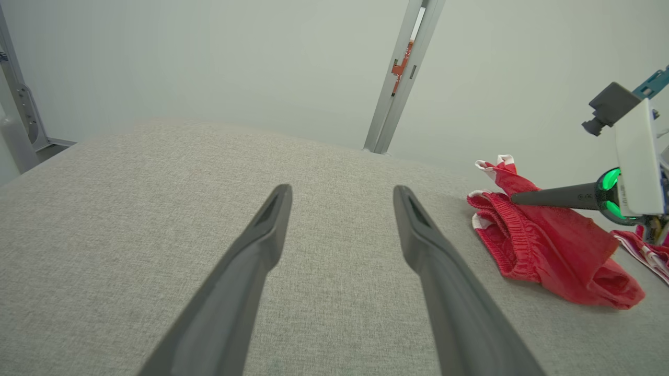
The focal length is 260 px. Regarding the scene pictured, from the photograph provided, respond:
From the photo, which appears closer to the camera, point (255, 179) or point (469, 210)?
point (255, 179)

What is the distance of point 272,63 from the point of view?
656 millimetres

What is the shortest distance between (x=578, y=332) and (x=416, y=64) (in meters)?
0.624

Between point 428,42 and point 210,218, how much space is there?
0.652 m

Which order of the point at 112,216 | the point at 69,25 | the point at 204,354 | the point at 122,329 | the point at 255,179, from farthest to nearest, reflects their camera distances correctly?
the point at 69,25 → the point at 255,179 → the point at 112,216 → the point at 122,329 → the point at 204,354

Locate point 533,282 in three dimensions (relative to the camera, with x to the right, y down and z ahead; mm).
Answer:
(213, 111, 264)

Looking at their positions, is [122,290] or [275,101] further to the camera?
[275,101]

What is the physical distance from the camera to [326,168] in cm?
36.4

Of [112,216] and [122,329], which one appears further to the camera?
[112,216]

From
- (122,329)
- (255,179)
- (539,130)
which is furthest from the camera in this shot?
(539,130)

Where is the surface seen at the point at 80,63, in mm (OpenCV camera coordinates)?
(-677, -306, 643)

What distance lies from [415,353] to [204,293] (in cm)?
18.4

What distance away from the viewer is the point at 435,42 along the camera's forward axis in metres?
0.634

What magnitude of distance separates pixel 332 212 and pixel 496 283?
182mm

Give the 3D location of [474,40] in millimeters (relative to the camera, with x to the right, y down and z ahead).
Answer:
(356, -349, 633)

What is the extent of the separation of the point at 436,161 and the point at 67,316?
84.4cm

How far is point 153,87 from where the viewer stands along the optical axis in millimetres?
682

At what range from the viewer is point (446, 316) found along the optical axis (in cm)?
6.1

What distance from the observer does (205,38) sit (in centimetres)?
62.2

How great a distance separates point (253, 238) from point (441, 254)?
55 mm

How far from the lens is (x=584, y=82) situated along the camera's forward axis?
0.687 metres

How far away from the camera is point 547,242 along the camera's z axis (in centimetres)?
24.7

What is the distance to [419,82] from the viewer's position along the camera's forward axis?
0.686 m
